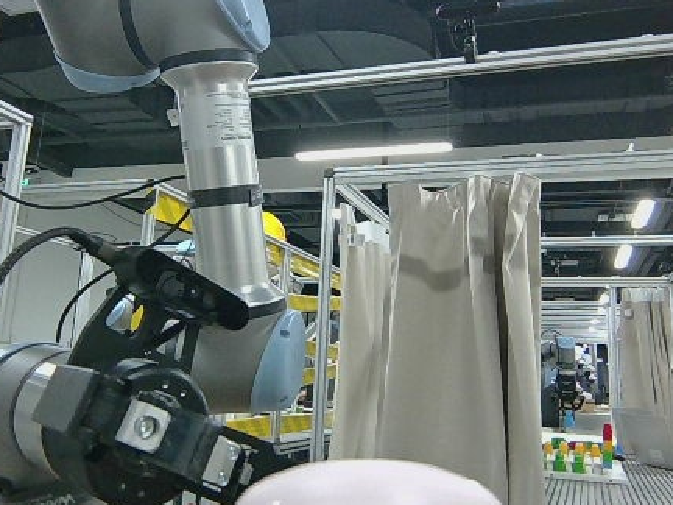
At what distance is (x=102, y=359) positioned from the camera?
452mm

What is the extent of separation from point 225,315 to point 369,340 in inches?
73.90

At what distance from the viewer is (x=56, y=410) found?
368 mm

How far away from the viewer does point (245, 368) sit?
0.638 metres

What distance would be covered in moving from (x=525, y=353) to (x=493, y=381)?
112 millimetres

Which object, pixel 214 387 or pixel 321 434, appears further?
pixel 321 434

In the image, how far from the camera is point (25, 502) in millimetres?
478

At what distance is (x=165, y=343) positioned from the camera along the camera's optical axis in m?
0.467

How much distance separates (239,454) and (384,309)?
1914 millimetres

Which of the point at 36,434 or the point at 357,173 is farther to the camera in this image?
the point at 357,173

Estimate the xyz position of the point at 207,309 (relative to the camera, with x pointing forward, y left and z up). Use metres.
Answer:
(0.483, 0.086, -0.038)

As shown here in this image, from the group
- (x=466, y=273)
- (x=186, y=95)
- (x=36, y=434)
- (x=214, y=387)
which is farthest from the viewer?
(x=466, y=273)

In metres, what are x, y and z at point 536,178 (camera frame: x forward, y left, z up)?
(1.981, -0.544, 0.203)

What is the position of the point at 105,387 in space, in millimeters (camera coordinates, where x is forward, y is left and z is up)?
(361, 116, -68)

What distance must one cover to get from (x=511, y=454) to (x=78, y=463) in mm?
1619

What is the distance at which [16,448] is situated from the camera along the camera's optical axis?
0.472 m

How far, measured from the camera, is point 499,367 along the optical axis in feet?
6.257

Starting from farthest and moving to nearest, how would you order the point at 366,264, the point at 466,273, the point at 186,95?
the point at 366,264 → the point at 466,273 → the point at 186,95

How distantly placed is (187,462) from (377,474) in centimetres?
23.9

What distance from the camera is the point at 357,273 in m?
2.385

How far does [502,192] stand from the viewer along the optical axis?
6.551 feet

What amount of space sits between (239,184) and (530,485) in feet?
4.360

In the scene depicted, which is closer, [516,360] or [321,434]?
[516,360]
